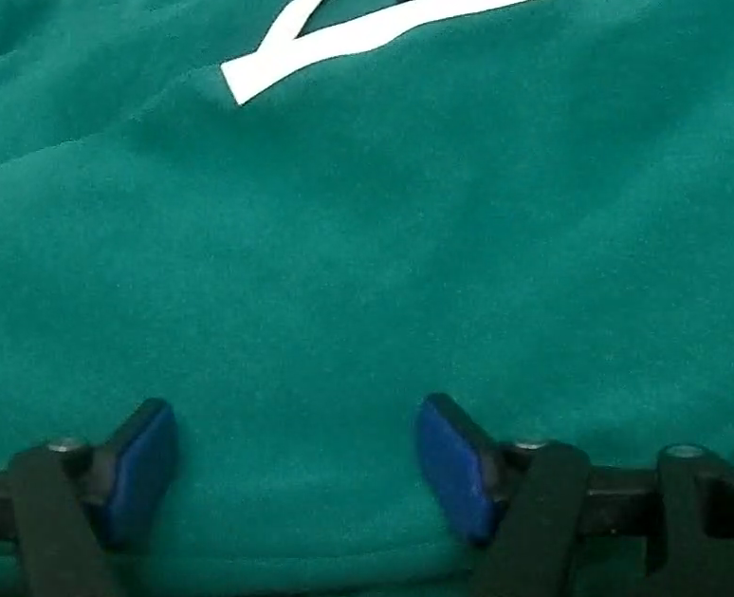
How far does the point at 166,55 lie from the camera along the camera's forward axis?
0.285 metres

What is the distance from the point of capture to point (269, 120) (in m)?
0.210

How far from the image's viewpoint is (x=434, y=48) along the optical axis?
0.212 metres

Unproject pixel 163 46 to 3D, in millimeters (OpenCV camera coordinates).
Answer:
(-90, -114, 289)

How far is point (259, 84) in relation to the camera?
213mm

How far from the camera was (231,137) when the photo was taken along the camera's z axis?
21.1cm

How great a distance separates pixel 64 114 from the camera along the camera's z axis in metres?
0.252

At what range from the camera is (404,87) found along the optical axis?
0.208 m

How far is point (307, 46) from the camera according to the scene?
0.221 m

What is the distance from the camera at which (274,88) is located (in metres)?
0.212

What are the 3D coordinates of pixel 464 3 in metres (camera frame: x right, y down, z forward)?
(0.035, -0.101, 0.225)
